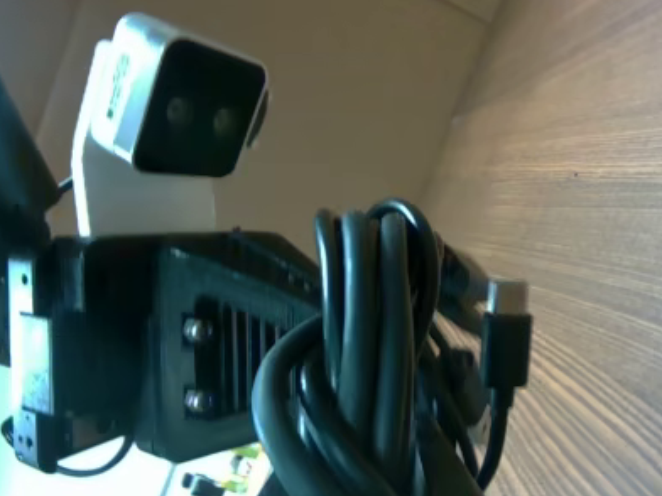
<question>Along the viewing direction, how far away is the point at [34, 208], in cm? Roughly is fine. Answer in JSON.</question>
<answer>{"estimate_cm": 21}</answer>
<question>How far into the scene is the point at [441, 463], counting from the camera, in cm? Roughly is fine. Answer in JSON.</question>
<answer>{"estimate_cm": 7}</answer>
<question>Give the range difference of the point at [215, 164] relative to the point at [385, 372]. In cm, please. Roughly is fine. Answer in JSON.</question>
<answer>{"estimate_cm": 11}</answer>
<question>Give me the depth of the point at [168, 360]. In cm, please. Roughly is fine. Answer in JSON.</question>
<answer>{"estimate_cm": 16}</answer>
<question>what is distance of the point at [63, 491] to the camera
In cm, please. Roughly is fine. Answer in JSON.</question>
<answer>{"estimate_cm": 239}</answer>
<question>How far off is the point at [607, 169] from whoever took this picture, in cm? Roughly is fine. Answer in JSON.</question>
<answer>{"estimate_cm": 38}</answer>
